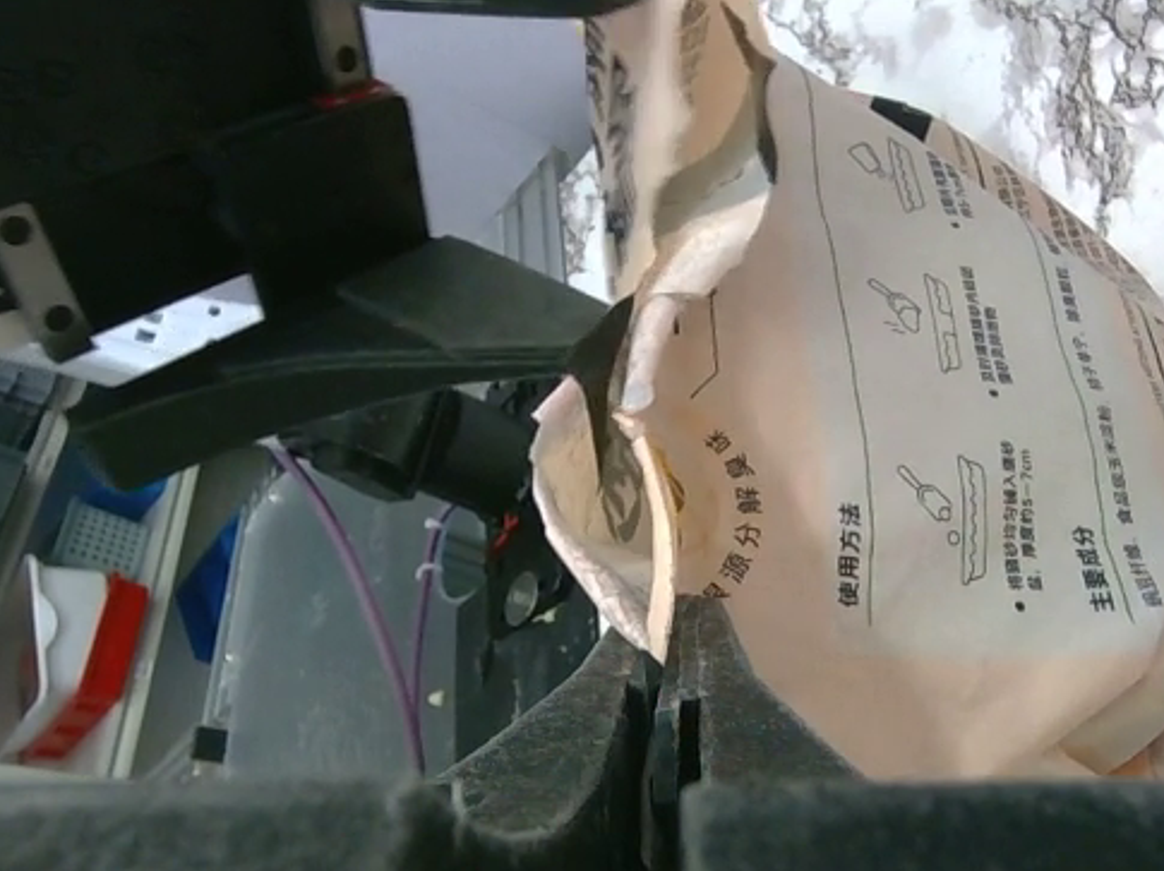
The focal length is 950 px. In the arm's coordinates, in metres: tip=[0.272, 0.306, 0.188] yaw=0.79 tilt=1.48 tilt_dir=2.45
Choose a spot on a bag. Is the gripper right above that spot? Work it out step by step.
Bag: at (894, 416)
Where the gripper would land: (671, 607)
Error right in the image ≈ 0.026 m
Error up in the image ≈ 0.040 m
Image right, in the arm's axes = (cos(yaw), sin(yaw)) = (cos(0.79), sin(0.79)) = (0.704, 0.710)
Image up, in the arm's axes = (-sin(yaw), cos(yaw)) = (-0.710, 0.704)
Move = error right · image right + error up · image up = 0.026 · (0.704, 0.710) + 0.040 · (-0.710, 0.704) = (-0.010, 0.047) m
Goal = tip + move = (0.272, 0.306) + (-0.010, 0.047) = (0.262, 0.353) m
Length of the move = √((-0.010)² + 0.047²) = 0.048 m
Lined up (within 0.02 m)? 0.048 ≥ 0.02, so no
